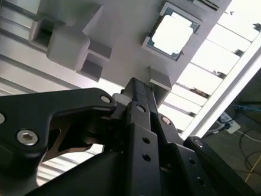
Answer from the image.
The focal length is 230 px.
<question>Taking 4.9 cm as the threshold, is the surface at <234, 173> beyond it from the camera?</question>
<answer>Yes</answer>
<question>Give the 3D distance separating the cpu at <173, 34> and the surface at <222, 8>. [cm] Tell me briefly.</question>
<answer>Somewhere around 6.9 cm.</answer>
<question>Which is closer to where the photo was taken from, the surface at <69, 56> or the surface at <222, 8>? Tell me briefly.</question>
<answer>The surface at <69, 56> is in front.</answer>
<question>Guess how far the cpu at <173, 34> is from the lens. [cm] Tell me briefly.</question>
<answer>The camera is 30.5 cm from the cpu at <173, 34>.</answer>
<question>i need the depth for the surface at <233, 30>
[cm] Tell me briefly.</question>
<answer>Roughly 32.3 cm.</answer>
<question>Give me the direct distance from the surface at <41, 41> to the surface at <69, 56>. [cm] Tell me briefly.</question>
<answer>12.7 cm or so.</answer>
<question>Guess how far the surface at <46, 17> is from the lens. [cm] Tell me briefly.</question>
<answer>The surface at <46, 17> sits about 30.4 cm away.</answer>
